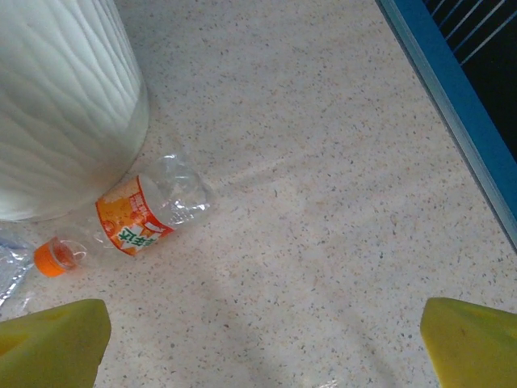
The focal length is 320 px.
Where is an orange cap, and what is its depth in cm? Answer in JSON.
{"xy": [52, 256], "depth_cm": 26.1}
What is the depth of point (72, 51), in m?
0.173
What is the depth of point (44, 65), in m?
0.158
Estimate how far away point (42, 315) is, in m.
0.079
